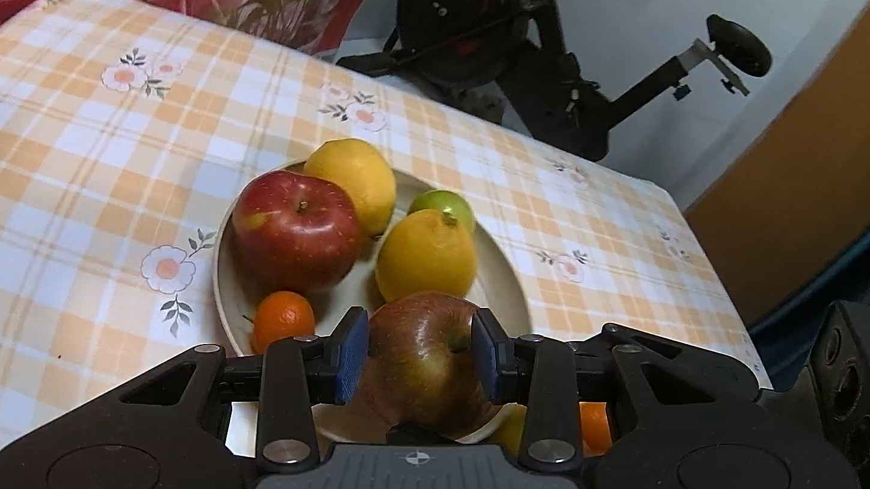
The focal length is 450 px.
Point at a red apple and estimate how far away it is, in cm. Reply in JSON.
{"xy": [299, 235], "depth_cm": 20.1}
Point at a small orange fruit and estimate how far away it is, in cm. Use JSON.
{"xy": [285, 314], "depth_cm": 19.3}
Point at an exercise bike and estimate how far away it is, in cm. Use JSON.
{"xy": [469, 4], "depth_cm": 126.8}
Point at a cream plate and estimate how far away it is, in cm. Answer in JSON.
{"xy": [496, 289], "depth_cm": 30.4}
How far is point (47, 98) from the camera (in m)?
0.234
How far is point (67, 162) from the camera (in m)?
0.217
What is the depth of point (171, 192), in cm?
24.7
